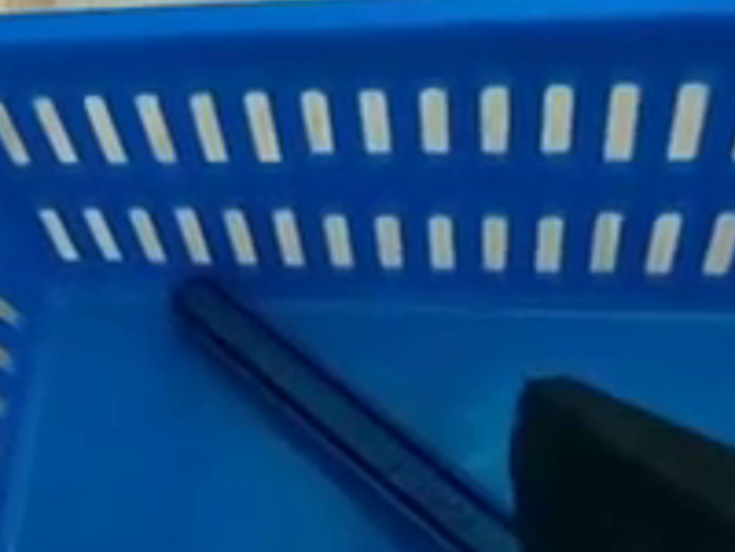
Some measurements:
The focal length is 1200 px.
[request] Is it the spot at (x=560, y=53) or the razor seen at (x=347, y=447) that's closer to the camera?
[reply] the spot at (x=560, y=53)
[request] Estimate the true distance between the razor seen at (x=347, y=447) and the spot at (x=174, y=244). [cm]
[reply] 3.8cm
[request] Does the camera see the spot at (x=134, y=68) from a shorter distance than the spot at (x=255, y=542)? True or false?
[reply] true
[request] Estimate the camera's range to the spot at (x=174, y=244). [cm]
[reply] 17.5cm
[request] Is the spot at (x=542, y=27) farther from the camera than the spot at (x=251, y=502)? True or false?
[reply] false
